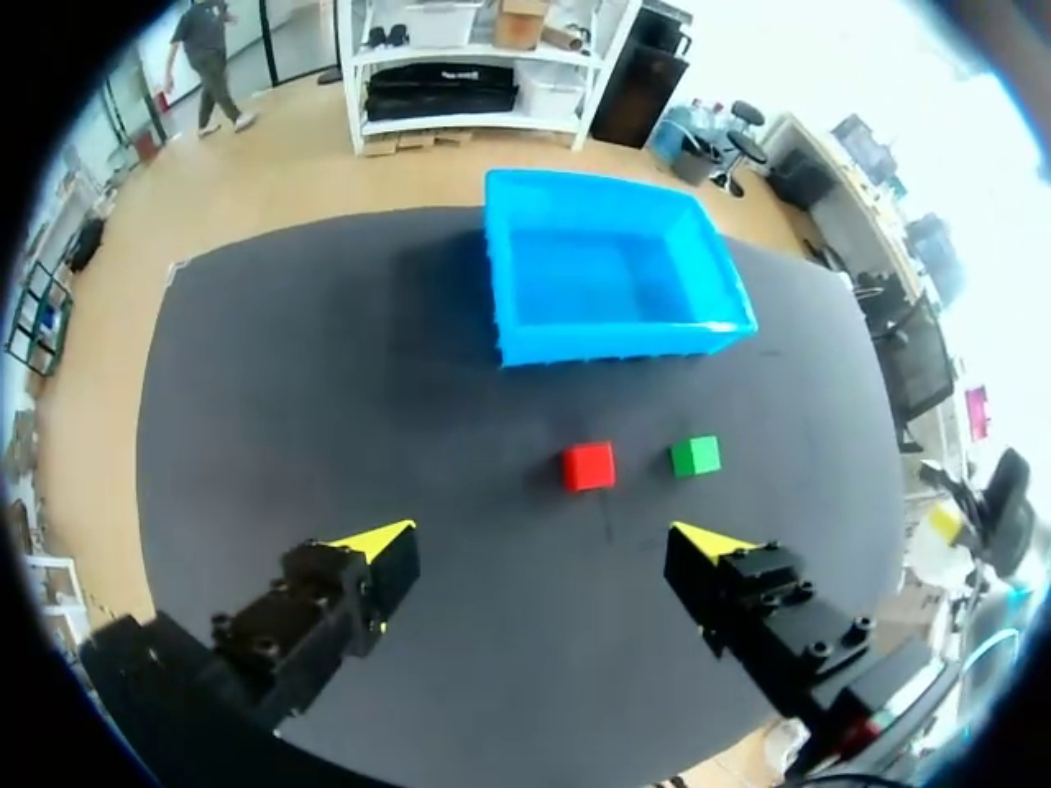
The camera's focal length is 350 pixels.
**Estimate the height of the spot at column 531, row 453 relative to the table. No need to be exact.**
roughly 0 inches

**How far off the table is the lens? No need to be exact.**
roughly 10 inches

